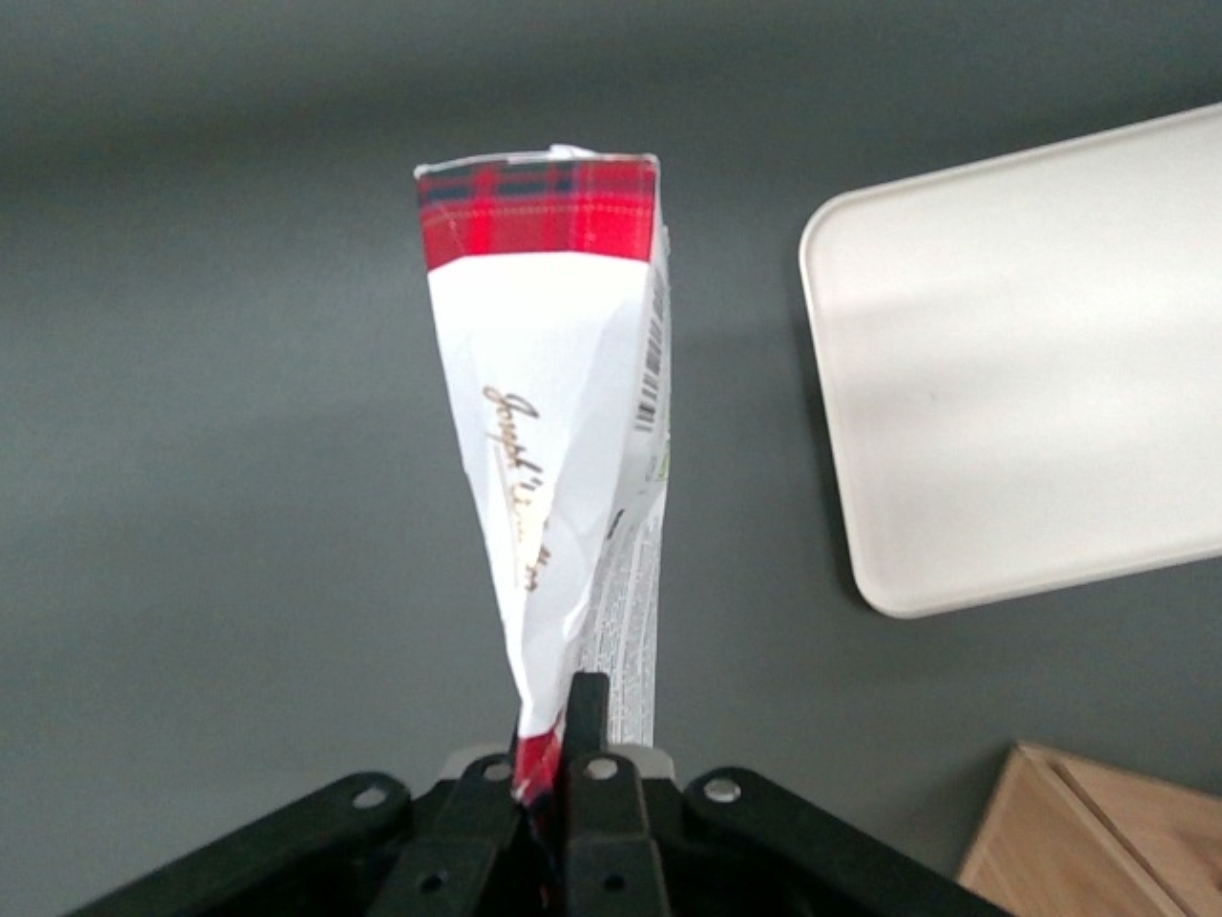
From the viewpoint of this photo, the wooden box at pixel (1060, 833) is 44.1cm away.
